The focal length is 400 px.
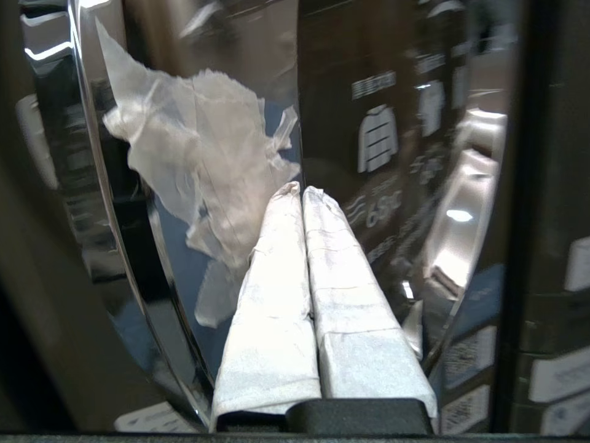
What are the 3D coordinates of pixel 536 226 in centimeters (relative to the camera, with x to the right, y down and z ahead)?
(37.2, 0.8, 65.5)

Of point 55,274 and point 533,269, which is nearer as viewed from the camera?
point 55,274

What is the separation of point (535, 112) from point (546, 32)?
0.102 m

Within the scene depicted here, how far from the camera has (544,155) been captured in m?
0.607

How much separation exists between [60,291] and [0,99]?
0.185m

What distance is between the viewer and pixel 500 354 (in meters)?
0.730

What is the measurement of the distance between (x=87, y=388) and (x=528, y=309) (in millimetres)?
697

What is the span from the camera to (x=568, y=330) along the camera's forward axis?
733 mm

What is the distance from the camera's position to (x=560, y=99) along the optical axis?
576 millimetres

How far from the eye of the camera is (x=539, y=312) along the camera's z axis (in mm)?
724

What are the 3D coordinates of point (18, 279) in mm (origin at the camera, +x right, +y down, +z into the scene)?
(-271, 57, 377)

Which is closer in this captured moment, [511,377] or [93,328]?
[93,328]

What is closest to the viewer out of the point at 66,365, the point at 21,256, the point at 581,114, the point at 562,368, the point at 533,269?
the point at 21,256

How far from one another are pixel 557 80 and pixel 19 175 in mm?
644

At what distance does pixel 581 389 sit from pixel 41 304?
93.1 centimetres

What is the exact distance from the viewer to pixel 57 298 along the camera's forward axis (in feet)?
1.269

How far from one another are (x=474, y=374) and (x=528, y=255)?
0.707 ft

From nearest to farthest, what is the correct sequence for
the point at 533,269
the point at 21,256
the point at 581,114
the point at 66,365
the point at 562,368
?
the point at 21,256 → the point at 66,365 → the point at 581,114 → the point at 533,269 → the point at 562,368

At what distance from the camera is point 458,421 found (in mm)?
717

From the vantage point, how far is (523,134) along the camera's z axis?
24.09 inches

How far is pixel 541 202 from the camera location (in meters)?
0.636

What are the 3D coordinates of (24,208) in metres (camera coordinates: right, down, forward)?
(-0.244, -0.012, 0.349)

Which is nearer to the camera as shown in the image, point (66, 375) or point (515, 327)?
point (66, 375)
